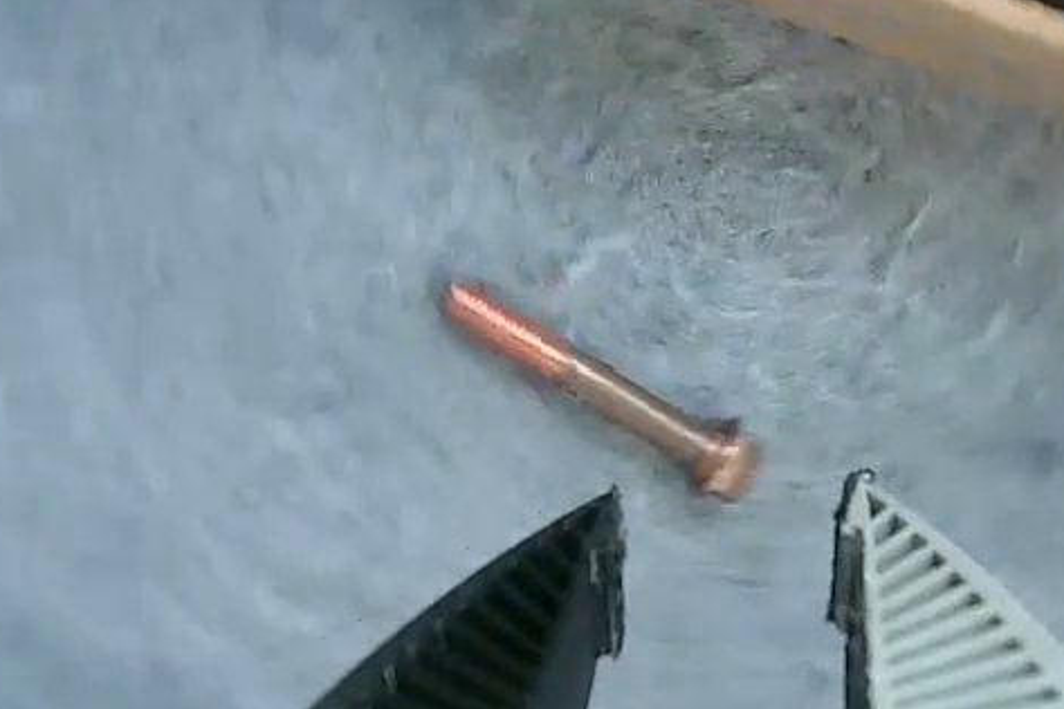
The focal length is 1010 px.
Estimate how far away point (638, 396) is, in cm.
22.3
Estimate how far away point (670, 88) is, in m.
0.215
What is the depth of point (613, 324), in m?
0.222
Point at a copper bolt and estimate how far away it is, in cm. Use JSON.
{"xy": [721, 458], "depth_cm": 22.8}
